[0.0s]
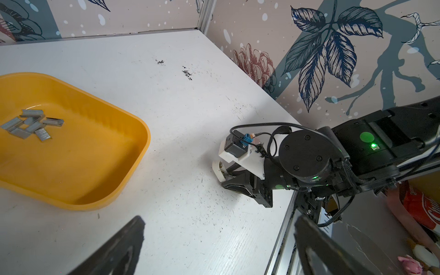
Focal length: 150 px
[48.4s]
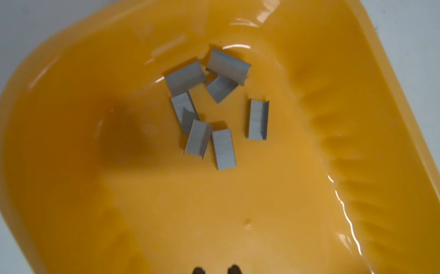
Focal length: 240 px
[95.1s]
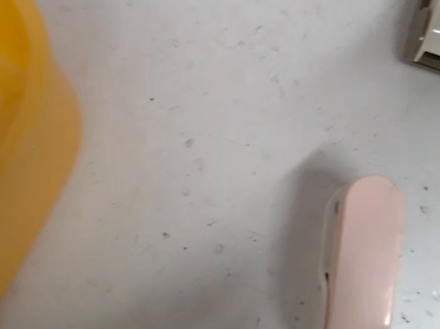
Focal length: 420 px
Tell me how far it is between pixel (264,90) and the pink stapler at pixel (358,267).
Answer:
About 94 mm
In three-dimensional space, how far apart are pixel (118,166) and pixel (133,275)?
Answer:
About 47 mm
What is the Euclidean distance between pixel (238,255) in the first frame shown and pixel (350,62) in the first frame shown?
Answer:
About 641 mm
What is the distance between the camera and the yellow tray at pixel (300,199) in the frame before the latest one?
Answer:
About 168 mm
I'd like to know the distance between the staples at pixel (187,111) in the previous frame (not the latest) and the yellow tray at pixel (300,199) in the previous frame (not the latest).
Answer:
About 97 mm
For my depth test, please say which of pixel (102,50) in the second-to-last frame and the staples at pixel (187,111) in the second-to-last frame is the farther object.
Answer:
The staples at pixel (187,111) in the second-to-last frame
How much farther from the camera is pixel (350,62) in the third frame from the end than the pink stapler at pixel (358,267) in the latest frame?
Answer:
371 mm
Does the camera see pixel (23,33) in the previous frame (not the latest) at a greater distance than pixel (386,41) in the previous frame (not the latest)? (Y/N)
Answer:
N
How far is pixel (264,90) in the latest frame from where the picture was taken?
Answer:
About 207 mm
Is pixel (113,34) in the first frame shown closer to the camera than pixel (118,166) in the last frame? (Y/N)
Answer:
N
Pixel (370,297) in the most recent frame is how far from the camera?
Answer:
About 148 mm
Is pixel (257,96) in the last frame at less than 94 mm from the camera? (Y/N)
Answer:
N
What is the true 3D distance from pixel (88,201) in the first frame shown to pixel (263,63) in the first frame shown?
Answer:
About 729 mm
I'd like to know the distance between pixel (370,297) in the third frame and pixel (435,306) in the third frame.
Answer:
About 49 mm
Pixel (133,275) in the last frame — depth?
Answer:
About 192 mm
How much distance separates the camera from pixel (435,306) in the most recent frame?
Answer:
About 176 mm
